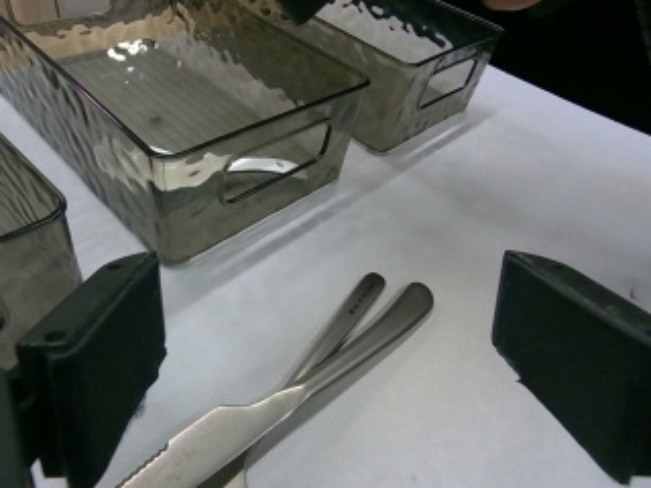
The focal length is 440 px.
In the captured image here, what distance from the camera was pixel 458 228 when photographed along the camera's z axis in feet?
1.036

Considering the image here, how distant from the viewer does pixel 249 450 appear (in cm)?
18.2

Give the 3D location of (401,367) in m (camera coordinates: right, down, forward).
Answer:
(0.038, 0.063, 0.228)

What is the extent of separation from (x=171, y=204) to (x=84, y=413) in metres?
0.157

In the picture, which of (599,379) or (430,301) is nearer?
(599,379)

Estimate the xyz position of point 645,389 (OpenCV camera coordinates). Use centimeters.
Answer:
(4.6, 2.1, 6.6)

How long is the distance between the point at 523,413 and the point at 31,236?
23.2 cm

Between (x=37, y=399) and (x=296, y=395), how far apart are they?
0.494 ft

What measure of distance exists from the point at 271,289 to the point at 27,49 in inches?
7.60

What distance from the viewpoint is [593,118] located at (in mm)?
491

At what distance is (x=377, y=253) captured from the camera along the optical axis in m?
0.282

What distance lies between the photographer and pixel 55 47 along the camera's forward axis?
0.359m

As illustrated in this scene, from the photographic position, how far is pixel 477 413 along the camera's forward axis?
219 millimetres

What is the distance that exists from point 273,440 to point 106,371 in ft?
0.452

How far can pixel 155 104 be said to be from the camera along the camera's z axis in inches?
13.50

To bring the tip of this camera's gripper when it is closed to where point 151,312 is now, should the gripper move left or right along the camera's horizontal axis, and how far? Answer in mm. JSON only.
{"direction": "left", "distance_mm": 36}

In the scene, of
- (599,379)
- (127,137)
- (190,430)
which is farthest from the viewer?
(127,137)

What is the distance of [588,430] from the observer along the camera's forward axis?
7.6 centimetres

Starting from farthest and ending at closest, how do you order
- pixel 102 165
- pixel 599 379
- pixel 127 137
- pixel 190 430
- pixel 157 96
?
pixel 157 96 > pixel 102 165 > pixel 127 137 > pixel 190 430 > pixel 599 379

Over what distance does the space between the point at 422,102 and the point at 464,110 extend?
10.8cm

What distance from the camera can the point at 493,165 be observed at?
38.4cm

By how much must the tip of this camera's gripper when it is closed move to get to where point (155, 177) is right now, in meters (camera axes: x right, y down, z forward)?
(-0.079, -0.038, 0.082)

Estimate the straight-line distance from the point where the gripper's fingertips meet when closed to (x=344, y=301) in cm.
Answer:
13.6

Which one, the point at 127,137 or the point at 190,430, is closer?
the point at 190,430

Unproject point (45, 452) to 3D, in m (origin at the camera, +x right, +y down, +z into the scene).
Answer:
(-0.042, 0.031, 0.063)

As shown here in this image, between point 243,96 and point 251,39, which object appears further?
point 243,96

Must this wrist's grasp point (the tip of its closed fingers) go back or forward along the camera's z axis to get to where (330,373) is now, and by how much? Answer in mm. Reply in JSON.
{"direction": "forward", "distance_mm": 101}
